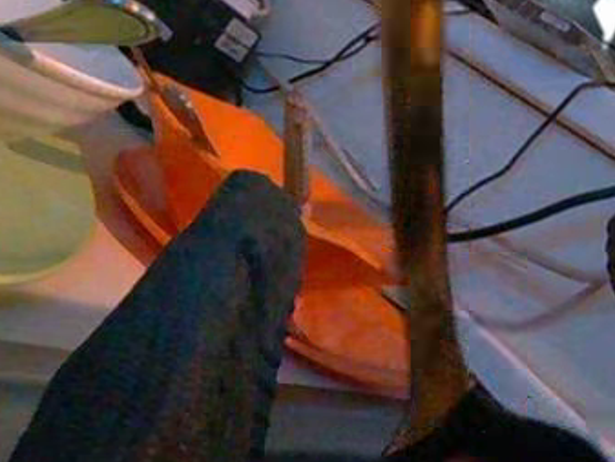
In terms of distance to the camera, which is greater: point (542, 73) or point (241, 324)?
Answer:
point (542, 73)
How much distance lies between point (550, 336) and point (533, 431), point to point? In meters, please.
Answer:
0.441 metres
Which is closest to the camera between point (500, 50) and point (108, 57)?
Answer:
point (108, 57)
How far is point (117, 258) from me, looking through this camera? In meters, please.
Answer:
0.336 metres
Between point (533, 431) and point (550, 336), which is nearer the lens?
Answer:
point (533, 431)
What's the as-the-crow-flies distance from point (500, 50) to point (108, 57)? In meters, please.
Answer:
0.345 metres
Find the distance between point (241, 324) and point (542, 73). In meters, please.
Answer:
0.518 metres
